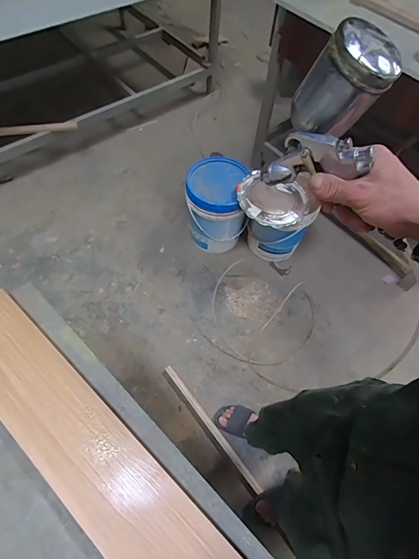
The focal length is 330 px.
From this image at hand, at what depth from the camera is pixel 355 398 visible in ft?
1.805

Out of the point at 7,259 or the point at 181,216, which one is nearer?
the point at 7,259

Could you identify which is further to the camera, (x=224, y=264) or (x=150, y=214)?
(x=150, y=214)

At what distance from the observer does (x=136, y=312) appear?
5.232 ft

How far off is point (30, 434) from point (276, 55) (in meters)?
1.809

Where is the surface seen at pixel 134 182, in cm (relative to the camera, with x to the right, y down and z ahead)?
(-44.9, -57.5, 197.8)

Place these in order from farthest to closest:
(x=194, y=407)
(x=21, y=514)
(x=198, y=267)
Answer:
(x=198, y=267) > (x=194, y=407) > (x=21, y=514)

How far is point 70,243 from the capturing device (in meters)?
1.794

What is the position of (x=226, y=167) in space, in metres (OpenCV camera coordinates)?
(0.080, -0.531, 1.577)

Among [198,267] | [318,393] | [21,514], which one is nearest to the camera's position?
[21,514]

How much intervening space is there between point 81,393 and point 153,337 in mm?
860

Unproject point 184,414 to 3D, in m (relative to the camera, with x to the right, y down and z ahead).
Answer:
(-0.103, 0.562, 1.338)

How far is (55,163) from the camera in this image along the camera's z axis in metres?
2.063

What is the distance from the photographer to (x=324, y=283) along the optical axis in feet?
5.468

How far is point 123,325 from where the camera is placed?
1.518 meters

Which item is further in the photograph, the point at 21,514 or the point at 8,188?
the point at 8,188

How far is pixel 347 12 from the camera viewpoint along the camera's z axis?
145.1 cm

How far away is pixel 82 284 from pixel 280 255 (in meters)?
1.016

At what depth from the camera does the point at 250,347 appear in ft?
4.938

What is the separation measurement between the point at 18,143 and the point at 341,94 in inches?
84.81

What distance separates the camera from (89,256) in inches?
67.95

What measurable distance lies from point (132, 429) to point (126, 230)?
1.323m

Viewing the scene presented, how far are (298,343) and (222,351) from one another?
360 mm
